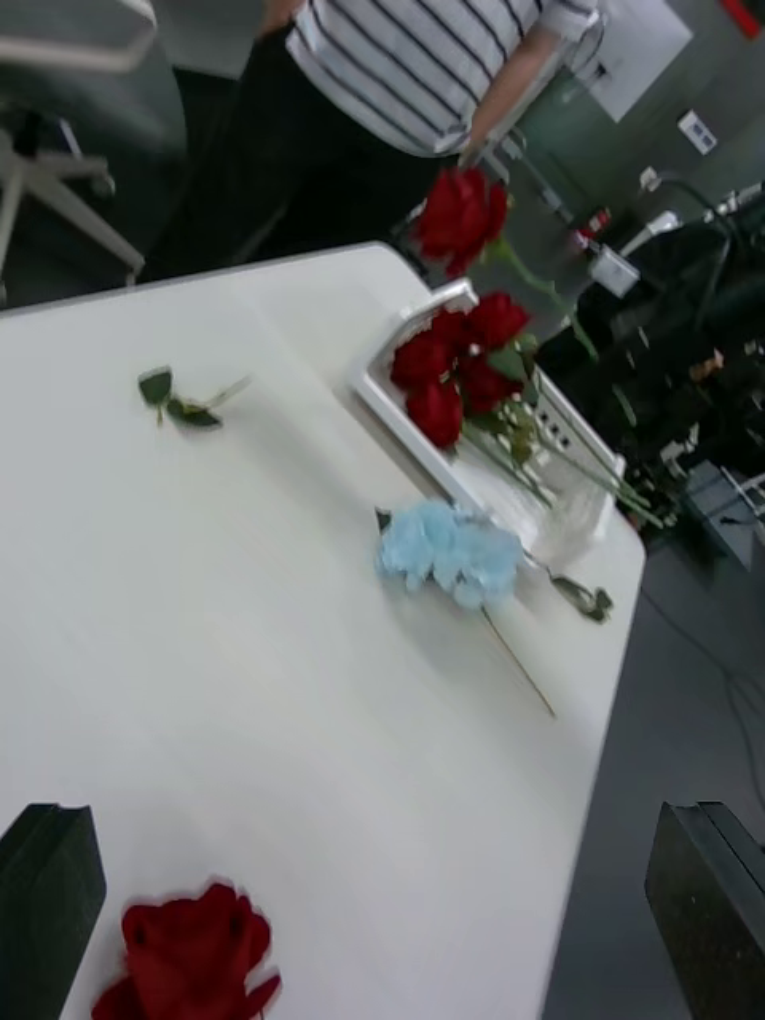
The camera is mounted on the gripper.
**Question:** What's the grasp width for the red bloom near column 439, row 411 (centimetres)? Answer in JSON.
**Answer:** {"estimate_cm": 6.6}

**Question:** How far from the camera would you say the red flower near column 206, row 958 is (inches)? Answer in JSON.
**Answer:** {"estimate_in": 12.5}

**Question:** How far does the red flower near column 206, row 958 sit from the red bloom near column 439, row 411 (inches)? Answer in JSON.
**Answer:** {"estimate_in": 23.7}

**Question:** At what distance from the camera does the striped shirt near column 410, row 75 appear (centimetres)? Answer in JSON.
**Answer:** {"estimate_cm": 109.0}

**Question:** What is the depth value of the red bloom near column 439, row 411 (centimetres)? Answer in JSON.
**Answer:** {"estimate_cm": 77.6}

